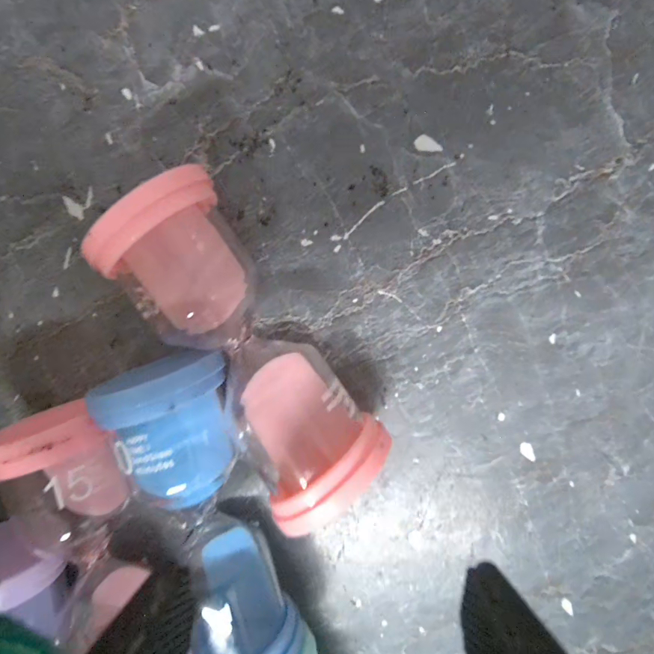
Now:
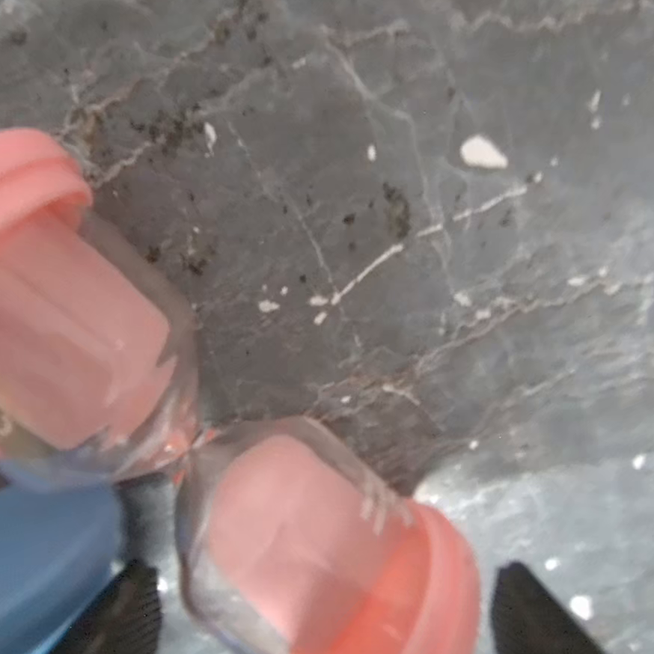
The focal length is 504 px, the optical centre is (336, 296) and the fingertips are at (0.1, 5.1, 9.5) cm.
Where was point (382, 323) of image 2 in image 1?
[374, 250]
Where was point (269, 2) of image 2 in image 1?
[302, 72]
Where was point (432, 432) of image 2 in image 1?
[411, 321]
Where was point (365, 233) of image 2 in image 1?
[361, 195]
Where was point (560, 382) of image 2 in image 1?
[491, 284]
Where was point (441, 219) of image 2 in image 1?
[406, 184]
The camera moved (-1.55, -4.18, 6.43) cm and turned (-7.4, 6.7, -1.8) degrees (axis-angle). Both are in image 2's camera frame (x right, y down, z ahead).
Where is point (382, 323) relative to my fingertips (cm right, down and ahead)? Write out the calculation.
Same point in image 1: (374, 250)
Lens distortion: small
Without the rotation = (374, 250) rotated by (7.4, -6.7, 1.8) degrees = (318, 184)
Parallax in y = 184 - 323 = -139 px
Pixels from centre = 184 - 296 = -112 px
Depth = (focal length * move down - pixels from centre * move ahead) / parallax = (504 * (-4.18) - (-112) * 6.43) / (-139) = (-2106.72 - (-720.16)) / (-139) = -1386.56 / (-139) = 10.0 cm
Right of the camera = (x - centre x) * depth / focal length = (382 - 336) * 10.0 / 504 = 0.9 cm
Down from the camera = (y - centre y) * depth / focal length = (323 - 296) * 10.0 / 504 = 0.5 cm
Offset = (right, down, depth) - fingertips = (0.9, 0.5, 10.0) - (0.1, 5.1, 9.5) = (0.8, -4.6, 0.5) cm
Between the fingers? no
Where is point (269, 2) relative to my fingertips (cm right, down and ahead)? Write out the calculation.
Same point in image 1: (302, 72)
Lens distortion: small
Without the rotation = (302, 72) rotated by (7.4, -6.7, 1.8) degrees = (246, -17)
Parallax in x = 246 - 269 = -23 px
Pixels from centre = 246 - 336 = -90 px
Depth = (focal length * move right - pixels from centre * move ahead) / parallax = (504 * (-1.55) - (-90) * 6.43) / (-23) = (-781.2 - (-578.7)) / (-23) = -202.5 / (-23) = 8.8 cm
Right of the camera: about -1.2 cm
Down from the camera: about -4.8 cm
Offset = (right, down, depth) - fingertips = (-1.2, -4.8, 8.8) - (0.1, 5.1, 9.5) = (-1.3, -9.9, -0.7) cm
Between the fingers? no
